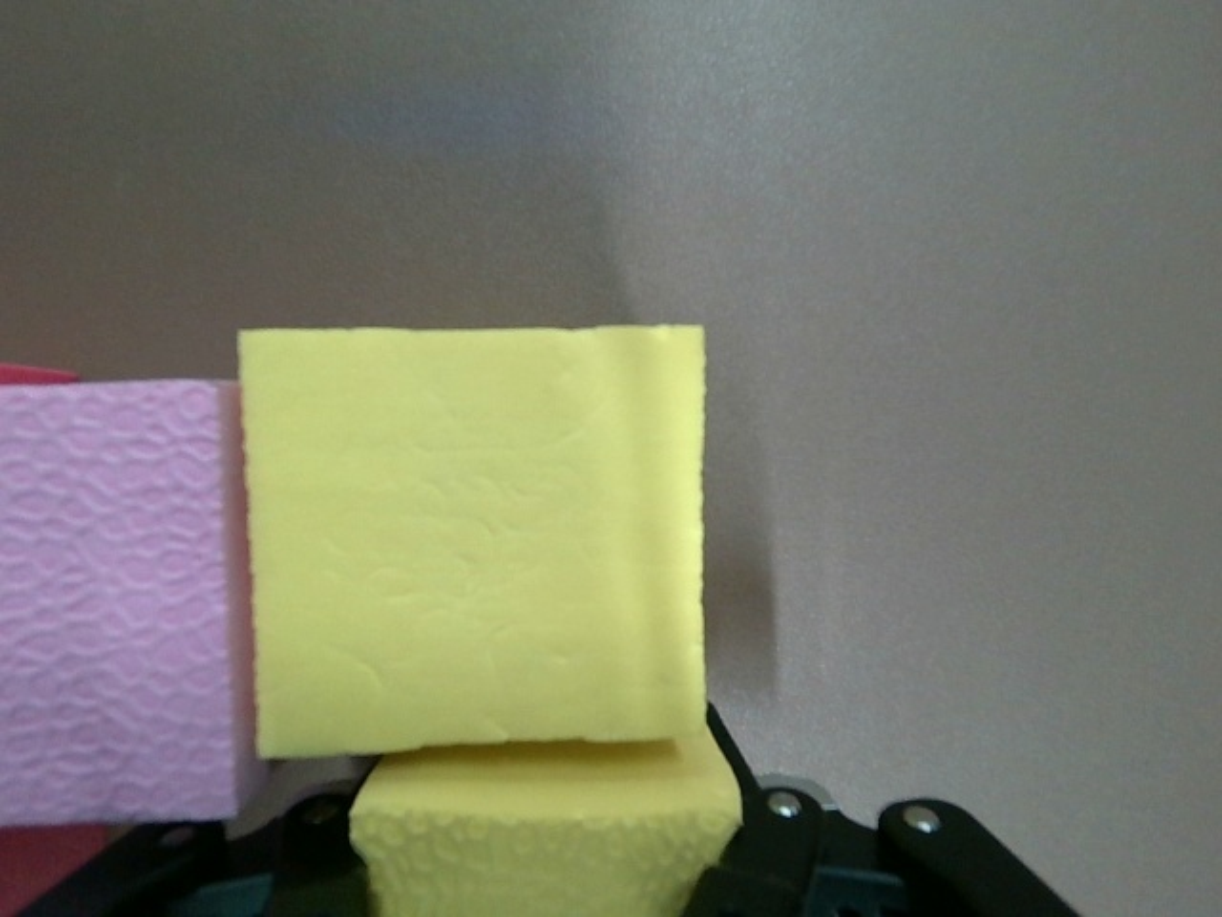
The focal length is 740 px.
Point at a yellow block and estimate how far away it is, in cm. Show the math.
Pixel: (566, 830)
Edges: (356, 844), (739, 821)
Apparent size = √((739 - 356)² + (844 - 821)²) = 384 px
Real size ≈ 5.2 cm
Distance from the camera = focal length · real size / apparent size = 740 · 5.2 / 384 = 10.0 cm
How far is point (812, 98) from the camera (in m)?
0.165
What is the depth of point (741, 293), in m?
0.165
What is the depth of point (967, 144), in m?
0.167
